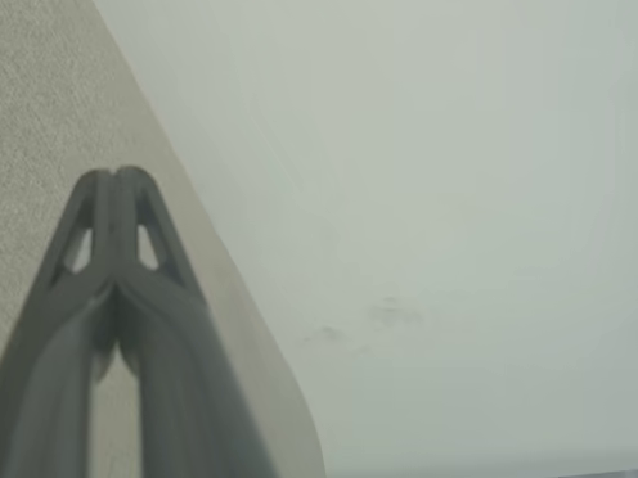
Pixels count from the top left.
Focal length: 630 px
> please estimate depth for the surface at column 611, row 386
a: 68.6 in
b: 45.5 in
b: 45.5 in
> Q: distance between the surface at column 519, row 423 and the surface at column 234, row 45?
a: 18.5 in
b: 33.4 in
b: 33.4 in
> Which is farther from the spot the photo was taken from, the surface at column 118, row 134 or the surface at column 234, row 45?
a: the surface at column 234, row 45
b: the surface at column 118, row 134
a: the surface at column 234, row 45
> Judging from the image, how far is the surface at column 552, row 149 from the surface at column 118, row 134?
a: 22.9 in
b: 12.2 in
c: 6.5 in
a: 22.9 in
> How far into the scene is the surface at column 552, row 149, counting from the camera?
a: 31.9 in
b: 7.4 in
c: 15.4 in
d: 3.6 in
a: 31.9 in
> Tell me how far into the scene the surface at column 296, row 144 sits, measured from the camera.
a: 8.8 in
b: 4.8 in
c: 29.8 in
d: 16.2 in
c: 29.8 in
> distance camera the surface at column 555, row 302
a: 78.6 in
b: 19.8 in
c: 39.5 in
c: 39.5 in
